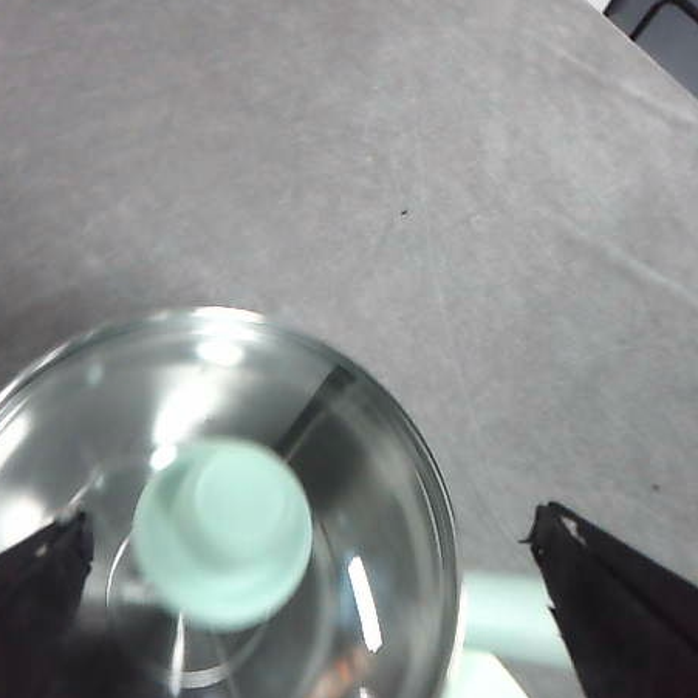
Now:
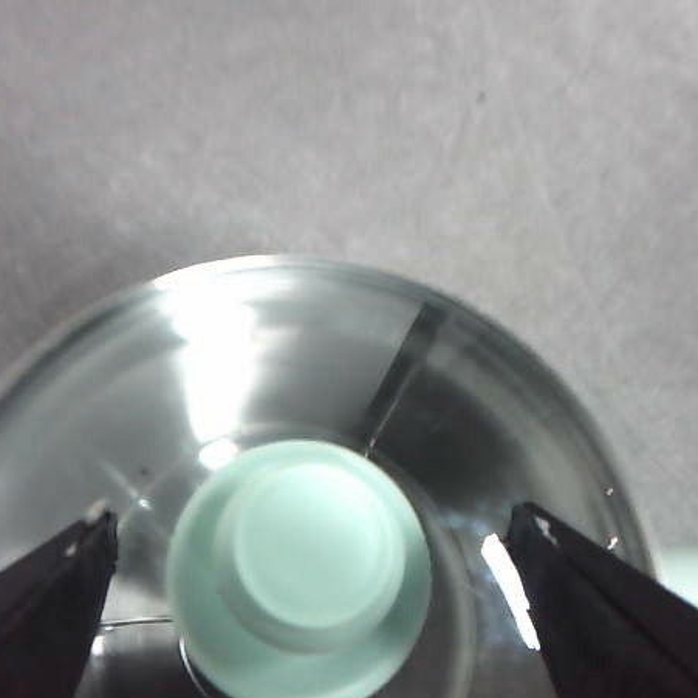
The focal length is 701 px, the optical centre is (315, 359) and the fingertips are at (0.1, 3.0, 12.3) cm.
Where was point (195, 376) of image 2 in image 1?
[160, 393]
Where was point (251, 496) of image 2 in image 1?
[208, 466]
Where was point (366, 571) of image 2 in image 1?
[274, 516]
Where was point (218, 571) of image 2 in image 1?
[179, 509]
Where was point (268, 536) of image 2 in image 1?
[217, 488]
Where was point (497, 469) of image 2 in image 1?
[368, 492]
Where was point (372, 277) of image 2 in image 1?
[305, 340]
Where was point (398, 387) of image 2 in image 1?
[308, 424]
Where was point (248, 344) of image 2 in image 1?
[205, 372]
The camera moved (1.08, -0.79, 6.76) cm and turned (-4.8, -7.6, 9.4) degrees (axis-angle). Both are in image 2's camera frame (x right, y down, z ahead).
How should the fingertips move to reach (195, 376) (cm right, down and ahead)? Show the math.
Same point in image 1: (160, 393)
Lens distortion: small
Without the rotation = (160, 393) rotated by (4.8, 7.6, -9.4) degrees = (258, 351)
Disparity in x = 258 - 195 = 63 px
Pixels from centre = 258 - 315 = -57 px
Depth = (focal length · move right - pixels from centre · move ahead) / disparity = (701 · 1.08 - (-57) · 6.76) / 63 = (757.08 - (-385.32)) / 63 = 1142.4 / 63 = 18.1 cm
Right of the camera = (x - centre x) · depth / focal length = (195 - 315) · 18.1 / 701 = -3.1 cm
Down from the camera = (y - centre y) · depth / focal length = (376 - 359) · 18.1 / 701 = 0.4 cm
Offset = (right, down, depth) - fingertips = (-3.1, 0.4, 18.1) - (0.1, 3.0, 12.3) = (-3.2, -2.6, 5.8) cm
Is that point where the fingertips would close? no
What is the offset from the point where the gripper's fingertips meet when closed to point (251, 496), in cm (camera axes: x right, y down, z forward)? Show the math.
Same point in image 1: (208, 466)
Lens distortion: small
Without the rotation = (208, 466) rotated by (4.8, 7.6, -9.4) degrees = (316, 414)
Disparity in y = 414 - 496 = -82 px
Pixels from centre = 414 - 359 = 55 px
Depth = (focal length · move down - pixels from centre · move ahead) / disparity = (701 · (-0.79) - 55 · 6.76) / (-82) = (-553.79 - 371.8) / (-82) = -925.59 / (-82) = 11.3 cm
Right of the camera = (x - centre x) · depth / focal length = (251 - 315) · 11.3 / 701 = -1.0 cm
Down from the camera = (y - centre y) · depth / focal length = (496 - 359) · 11.3 / 701 = 2.2 cm
Offset = (right, down, depth) - fingertips = (-1.0, 2.2, 11.3) - (0.1, 3.0, 12.3) = (-1.1, -0.8, -1.0) cm
Is that point where the fingertips would close? maybe
